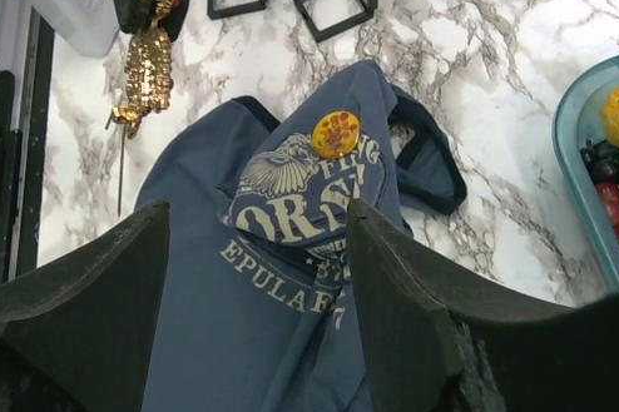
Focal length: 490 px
1. If you covered the right half of this photo with your hand, would most of the red fruit seen at [612, 190] still be visible?
no
2. If you had to point to where the red fruit seen at [612, 190] isn't, would you point right or left of centre?
left
